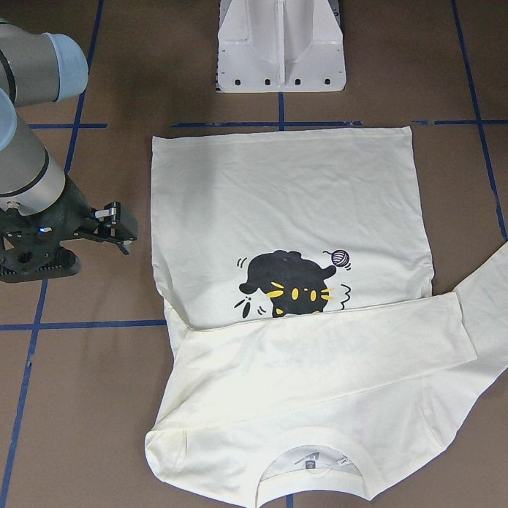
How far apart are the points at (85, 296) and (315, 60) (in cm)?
64.8
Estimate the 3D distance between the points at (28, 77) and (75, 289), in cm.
39.4
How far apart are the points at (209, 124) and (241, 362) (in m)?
0.483
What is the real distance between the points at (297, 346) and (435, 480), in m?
0.285
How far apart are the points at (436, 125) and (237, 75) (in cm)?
41.6
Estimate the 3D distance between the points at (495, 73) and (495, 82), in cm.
2.6
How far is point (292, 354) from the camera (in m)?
0.808
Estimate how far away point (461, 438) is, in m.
0.765
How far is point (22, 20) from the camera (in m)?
1.081
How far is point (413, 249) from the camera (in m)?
0.895
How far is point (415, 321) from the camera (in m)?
0.821
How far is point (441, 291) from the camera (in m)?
0.867
